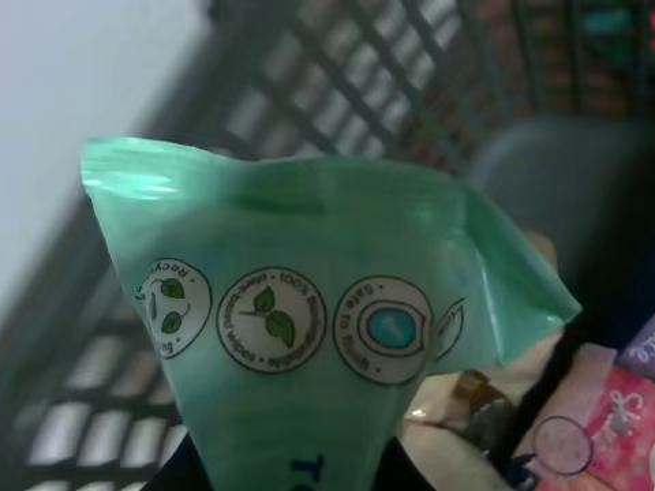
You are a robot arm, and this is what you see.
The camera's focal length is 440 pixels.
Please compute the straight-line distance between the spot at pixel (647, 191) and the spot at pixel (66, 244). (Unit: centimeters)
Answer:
34.2 cm
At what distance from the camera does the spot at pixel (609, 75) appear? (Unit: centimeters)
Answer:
30.1 cm
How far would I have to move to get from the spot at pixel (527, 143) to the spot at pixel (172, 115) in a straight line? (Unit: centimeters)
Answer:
26.4 cm
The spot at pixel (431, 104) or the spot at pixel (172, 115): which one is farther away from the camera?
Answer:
the spot at pixel (431, 104)
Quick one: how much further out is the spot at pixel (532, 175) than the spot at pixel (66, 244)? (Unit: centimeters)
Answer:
13.9 cm
